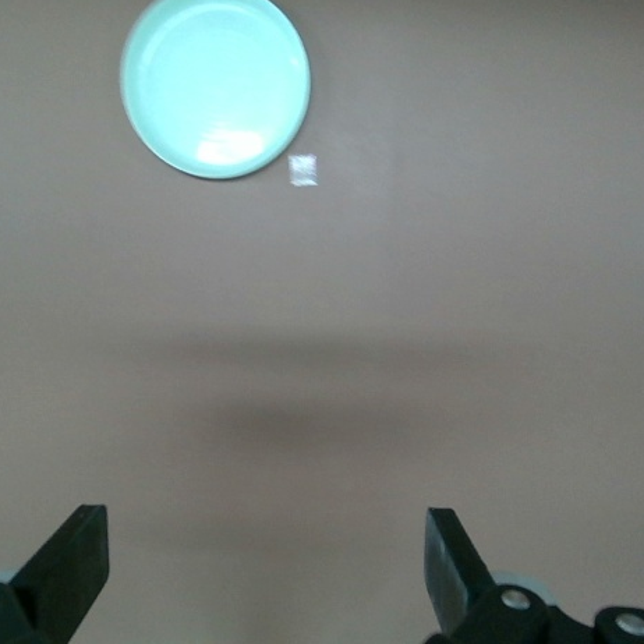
1. How far away from the viewer does the small white square at [303, 163] sit?
That's 55.3 cm.
2. Guess how far the round pale mint-green plate at [216, 73] is from the lens.
About 54.2 cm.
3. how wide the round pale mint-green plate at [216, 73] is?
About 19.0 cm.
